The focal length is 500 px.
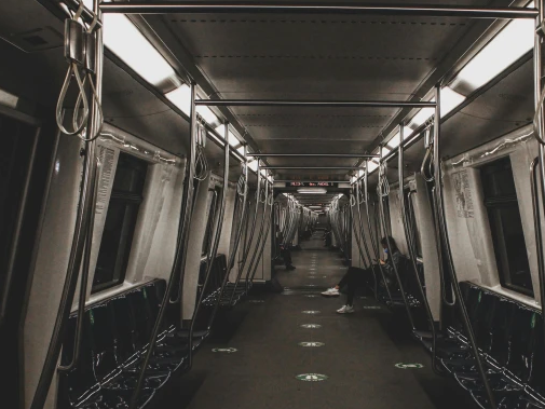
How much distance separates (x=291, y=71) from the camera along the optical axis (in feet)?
11.8

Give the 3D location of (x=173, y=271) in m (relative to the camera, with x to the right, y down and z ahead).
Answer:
(-0.72, 0.49, 3.71)

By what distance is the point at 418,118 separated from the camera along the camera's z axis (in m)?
4.76

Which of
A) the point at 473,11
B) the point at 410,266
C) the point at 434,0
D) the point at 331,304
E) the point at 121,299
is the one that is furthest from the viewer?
the point at 331,304

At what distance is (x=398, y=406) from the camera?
4.58 metres

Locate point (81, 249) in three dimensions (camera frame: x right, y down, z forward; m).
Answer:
(-0.82, 0.20, 2.24)

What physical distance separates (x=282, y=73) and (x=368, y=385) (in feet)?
11.1

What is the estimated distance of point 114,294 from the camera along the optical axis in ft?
17.9

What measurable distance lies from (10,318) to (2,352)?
217 millimetres

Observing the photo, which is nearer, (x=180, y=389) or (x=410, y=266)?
(x=180, y=389)

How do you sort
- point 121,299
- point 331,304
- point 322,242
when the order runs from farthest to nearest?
point 322,242, point 331,304, point 121,299

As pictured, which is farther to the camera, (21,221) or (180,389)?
(180,389)

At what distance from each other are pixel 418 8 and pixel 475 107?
187 cm

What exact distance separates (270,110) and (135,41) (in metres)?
2.12

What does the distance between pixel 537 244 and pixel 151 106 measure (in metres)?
2.93

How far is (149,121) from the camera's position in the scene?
4511 mm

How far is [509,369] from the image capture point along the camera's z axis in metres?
4.40

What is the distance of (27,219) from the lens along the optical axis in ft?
11.6

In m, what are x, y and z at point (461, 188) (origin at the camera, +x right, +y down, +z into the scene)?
(2.44, -0.21, 6.26)

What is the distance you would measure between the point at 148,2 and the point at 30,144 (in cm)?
179

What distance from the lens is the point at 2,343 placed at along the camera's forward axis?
342 centimetres

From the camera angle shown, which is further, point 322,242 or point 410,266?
point 322,242

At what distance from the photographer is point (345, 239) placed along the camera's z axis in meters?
16.9
